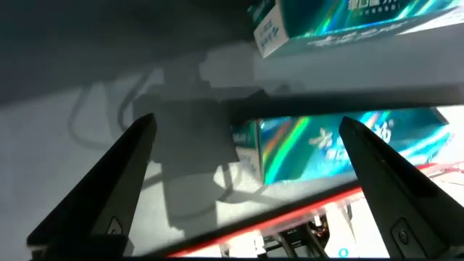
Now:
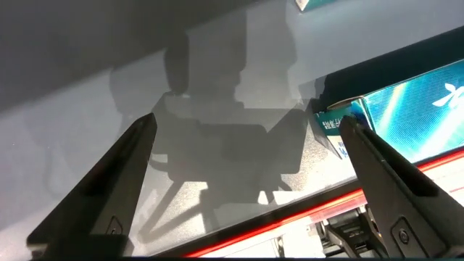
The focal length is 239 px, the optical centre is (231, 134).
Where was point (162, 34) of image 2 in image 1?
[120, 63]
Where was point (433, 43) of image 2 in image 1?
[351, 99]
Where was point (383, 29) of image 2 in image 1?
[315, 83]
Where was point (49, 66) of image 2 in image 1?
out of view
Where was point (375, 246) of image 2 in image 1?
[308, 242]
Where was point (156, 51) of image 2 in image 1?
[112, 79]
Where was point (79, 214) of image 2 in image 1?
on the gripper
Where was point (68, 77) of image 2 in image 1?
[14, 94]
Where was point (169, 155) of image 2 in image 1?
hidden
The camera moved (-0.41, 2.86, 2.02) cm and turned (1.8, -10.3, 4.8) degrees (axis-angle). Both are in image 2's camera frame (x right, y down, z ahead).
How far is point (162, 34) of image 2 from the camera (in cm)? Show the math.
Same point in image 1: (120, 63)
Lens distortion: small
Without the rotation = (120, 63) rotated by (-1.8, 10.3, -4.8) degrees = (165, 82)
Parallax in y = 82 - 34 = 48 px
Pixels from centre = 82 - 134 = -52 px
Depth = (focal length * move down - pixels from centre * move ahead) / parallax = (239 * 2.86 - (-52) * 2.02) / 48 = (683.54 - (-105.04)) / 48 = 788.58 / 48 = 16.4 cm
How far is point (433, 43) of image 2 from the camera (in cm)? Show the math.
Same point in image 1: (351, 99)
Lens distortion: small
Without the rotation = (351, 99) rotated by (-1.8, 10.3, -4.8) degrees = (406, 90)
Parallax in y = 90 - 43 = 47 px
Pixels from centre = 90 - 134 = -44 px
Depth = (focal length * move down - pixels from centre * move ahead) / parallax = (239 * 2.86 - (-44) * 2.02) / 47 = (683.54 - (-88.88)) / 47 = 772.42 / 47 = 16.4 cm
